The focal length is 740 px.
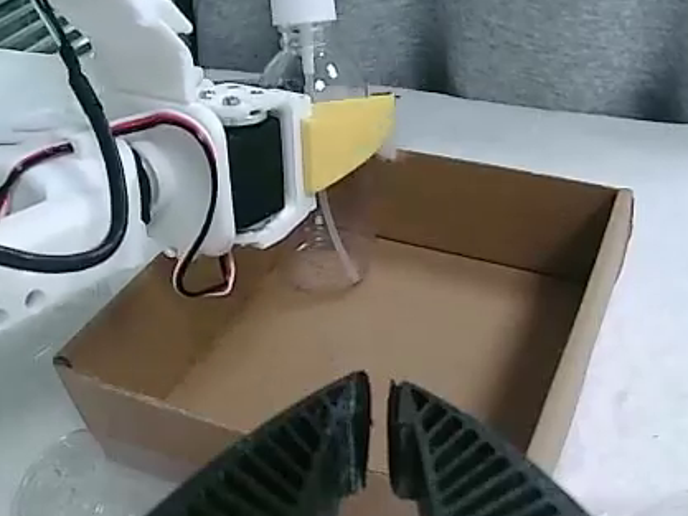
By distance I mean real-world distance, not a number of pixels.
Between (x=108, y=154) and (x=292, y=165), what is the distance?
65 millimetres

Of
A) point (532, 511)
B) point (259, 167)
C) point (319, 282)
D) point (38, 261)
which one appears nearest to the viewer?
point (532, 511)

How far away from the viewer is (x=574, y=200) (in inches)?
11.14

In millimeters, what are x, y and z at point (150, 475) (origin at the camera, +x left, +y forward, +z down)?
(66, 258, 75)

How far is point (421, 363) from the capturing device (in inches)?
11.16

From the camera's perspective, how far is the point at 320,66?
0.267m

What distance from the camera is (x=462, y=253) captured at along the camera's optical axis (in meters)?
0.326

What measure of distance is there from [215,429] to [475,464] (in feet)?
0.383

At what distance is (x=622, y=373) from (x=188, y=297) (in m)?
0.164

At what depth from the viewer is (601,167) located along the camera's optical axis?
0.378 meters

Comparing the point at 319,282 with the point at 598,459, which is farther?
the point at 319,282

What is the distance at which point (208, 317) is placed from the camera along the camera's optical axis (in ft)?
0.977

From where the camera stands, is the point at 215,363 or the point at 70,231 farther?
the point at 215,363

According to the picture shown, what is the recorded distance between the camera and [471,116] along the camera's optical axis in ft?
1.417

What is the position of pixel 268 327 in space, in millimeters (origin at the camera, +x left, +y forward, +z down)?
(31, 307, 28)

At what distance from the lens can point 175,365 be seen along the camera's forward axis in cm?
28.4

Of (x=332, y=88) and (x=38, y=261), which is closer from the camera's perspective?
(x=38, y=261)

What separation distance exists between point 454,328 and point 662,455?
9.3 cm

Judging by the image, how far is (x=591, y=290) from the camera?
240mm

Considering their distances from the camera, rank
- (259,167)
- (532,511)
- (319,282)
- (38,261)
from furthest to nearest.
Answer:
(319,282)
(259,167)
(38,261)
(532,511)

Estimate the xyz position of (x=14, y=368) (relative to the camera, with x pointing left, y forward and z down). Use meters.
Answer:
(0.131, 0.309, 0.044)

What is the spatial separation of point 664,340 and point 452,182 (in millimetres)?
105

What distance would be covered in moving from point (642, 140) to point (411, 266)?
159 millimetres
